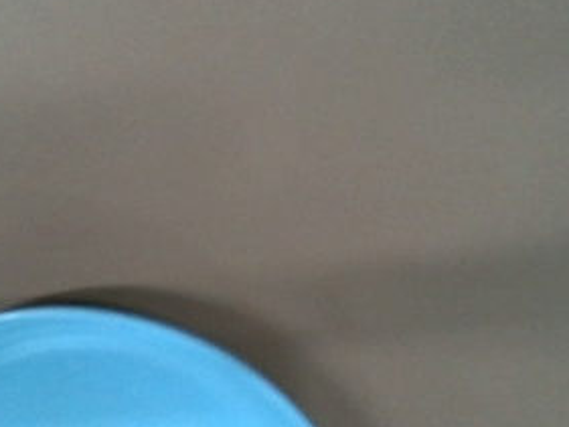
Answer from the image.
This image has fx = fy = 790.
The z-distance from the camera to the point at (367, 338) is 28.0 cm.
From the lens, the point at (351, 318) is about 27.7 cm away.
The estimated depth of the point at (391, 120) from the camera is 25.3 cm.
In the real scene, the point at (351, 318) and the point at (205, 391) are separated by 5.8 cm, point to point.
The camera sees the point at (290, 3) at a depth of 24.1 cm.
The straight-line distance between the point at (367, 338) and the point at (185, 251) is 7.1 cm.
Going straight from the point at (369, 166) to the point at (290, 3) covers 5.8 cm.
